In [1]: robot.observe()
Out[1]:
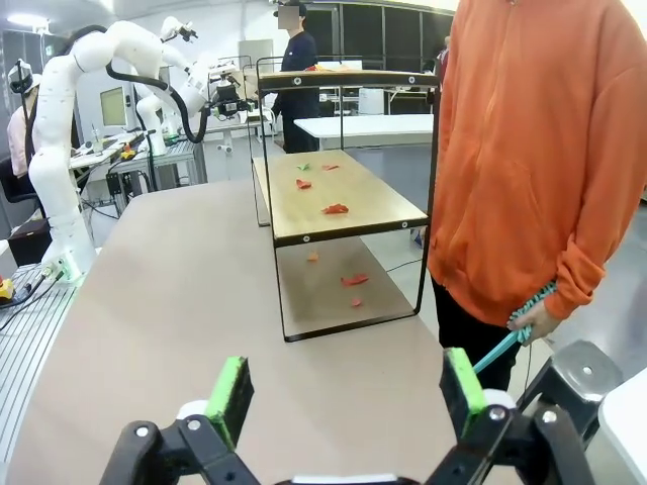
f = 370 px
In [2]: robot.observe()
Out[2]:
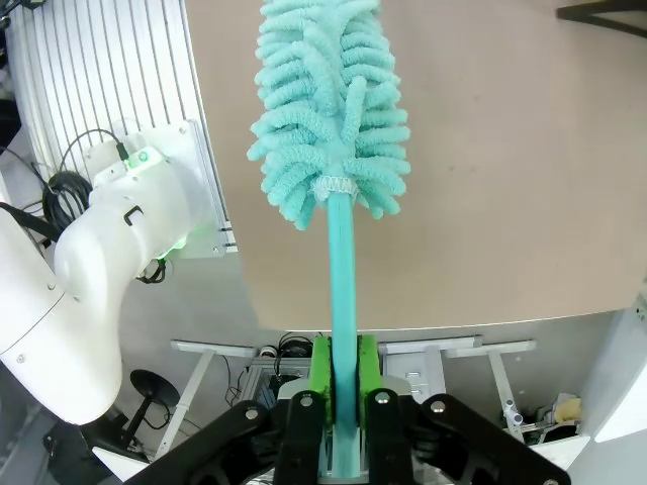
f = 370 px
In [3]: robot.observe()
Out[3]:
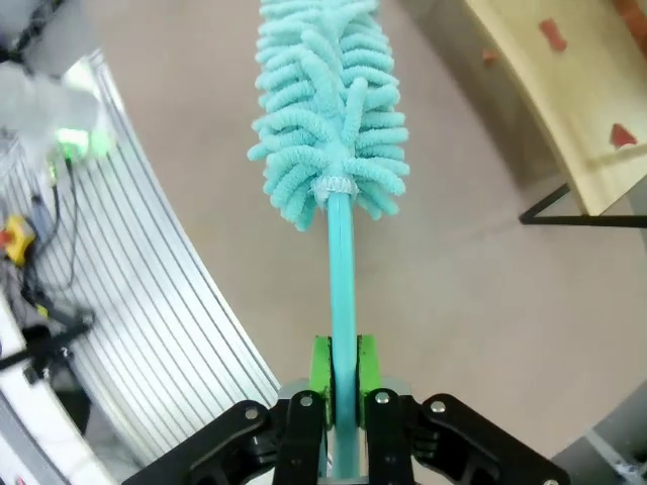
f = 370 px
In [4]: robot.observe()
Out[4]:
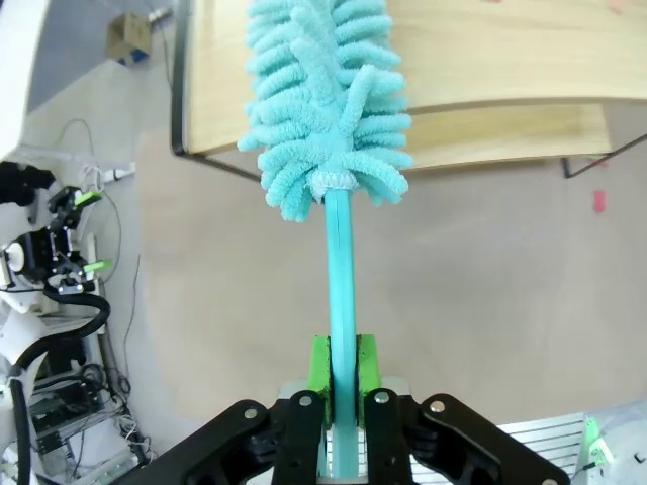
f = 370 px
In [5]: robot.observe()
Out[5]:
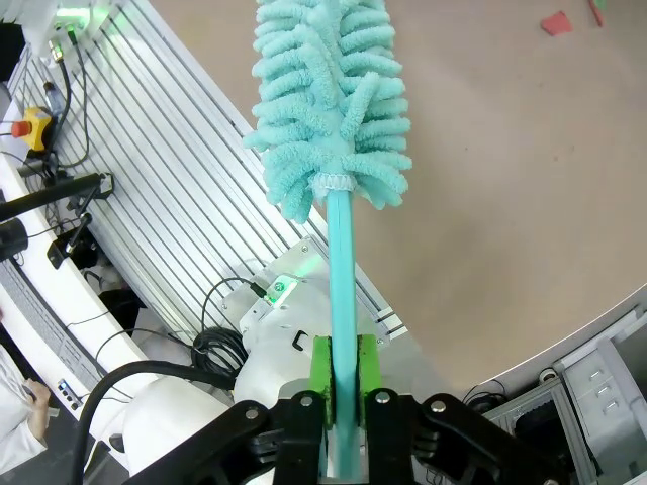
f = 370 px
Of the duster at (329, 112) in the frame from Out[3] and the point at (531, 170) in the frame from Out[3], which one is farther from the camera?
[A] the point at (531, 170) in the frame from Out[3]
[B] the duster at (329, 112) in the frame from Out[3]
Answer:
[A]
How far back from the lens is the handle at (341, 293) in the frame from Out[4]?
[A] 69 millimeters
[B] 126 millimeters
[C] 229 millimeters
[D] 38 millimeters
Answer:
[B]
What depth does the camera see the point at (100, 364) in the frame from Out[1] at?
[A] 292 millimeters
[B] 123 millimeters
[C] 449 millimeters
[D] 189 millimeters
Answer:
[C]
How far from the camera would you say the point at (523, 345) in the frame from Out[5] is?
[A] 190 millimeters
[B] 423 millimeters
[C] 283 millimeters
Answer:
[B]
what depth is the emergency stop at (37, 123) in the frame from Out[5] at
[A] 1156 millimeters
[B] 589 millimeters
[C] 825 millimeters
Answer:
[B]
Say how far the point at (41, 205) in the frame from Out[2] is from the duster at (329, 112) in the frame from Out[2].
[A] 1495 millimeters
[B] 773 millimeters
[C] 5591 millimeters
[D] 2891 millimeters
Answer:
[B]
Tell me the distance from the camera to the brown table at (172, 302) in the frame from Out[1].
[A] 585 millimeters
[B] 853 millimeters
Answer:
[A]
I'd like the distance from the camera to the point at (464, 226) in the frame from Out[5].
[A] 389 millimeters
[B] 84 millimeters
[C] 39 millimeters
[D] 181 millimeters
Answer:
[A]
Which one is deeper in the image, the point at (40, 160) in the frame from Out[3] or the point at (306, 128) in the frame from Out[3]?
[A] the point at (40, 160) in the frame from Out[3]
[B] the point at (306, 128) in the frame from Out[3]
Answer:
[A]
